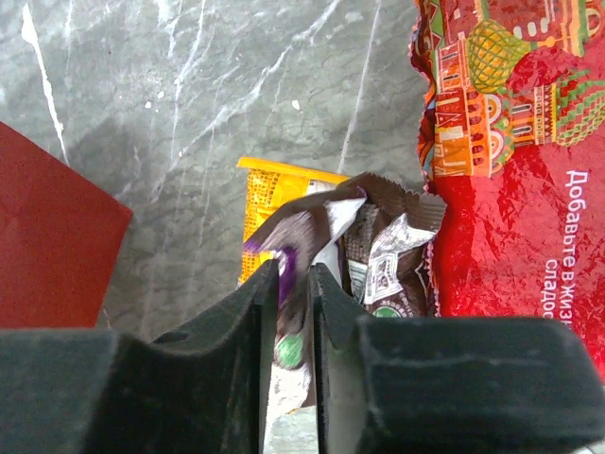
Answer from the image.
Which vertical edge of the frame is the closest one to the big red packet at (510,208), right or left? right
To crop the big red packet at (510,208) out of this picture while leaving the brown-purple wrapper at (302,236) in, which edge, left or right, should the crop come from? right
